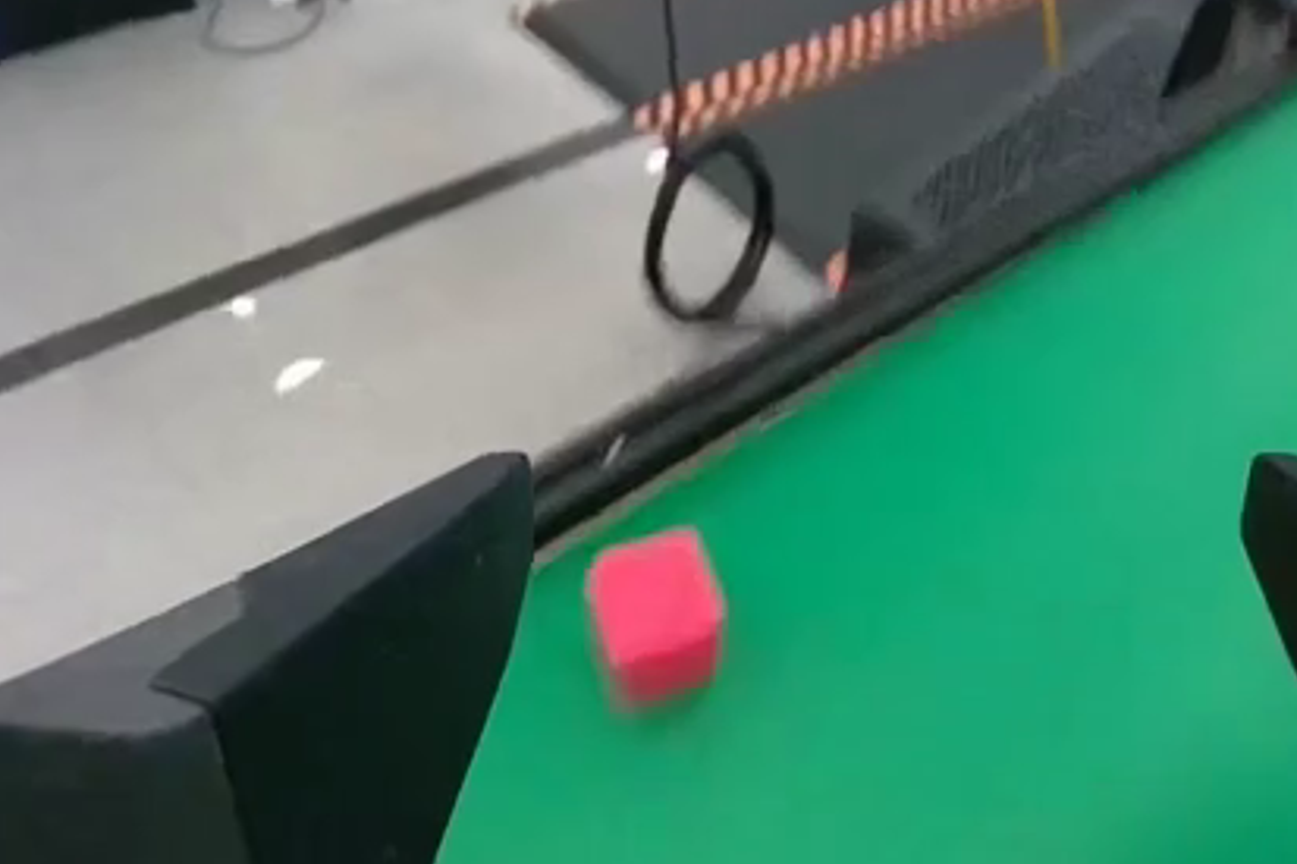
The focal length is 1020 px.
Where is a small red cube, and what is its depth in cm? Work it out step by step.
Pixel: (654, 614)
Edges: (631, 540), (682, 695)
Size in the image = sqrt((682 - 631)**2 + (695 - 540)**2) = 163 px
Actual size ~ 4.7 cm
Depth = focal length * actual size / size in the image = 1020 * 4.7 / 163 = 29.4 cm
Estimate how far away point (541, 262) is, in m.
1.629
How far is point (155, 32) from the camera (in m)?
1.998
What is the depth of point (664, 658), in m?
0.278
